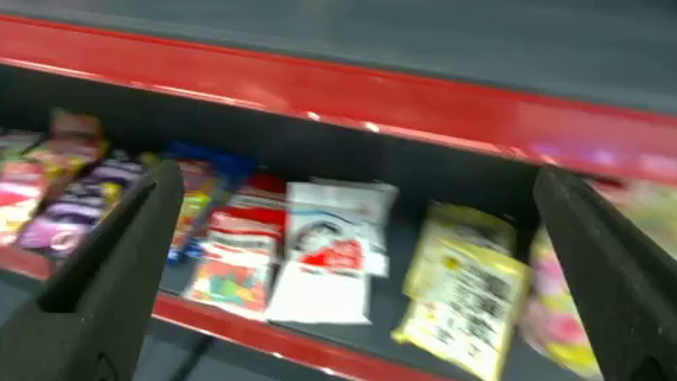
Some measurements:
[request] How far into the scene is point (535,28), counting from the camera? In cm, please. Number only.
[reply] 36.5
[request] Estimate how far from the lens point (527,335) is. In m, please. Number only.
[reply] 0.626
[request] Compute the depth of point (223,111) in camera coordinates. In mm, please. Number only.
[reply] 799
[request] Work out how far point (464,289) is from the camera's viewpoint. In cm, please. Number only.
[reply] 65.5
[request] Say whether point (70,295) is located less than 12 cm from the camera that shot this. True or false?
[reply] True.
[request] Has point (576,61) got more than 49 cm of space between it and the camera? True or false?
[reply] False.
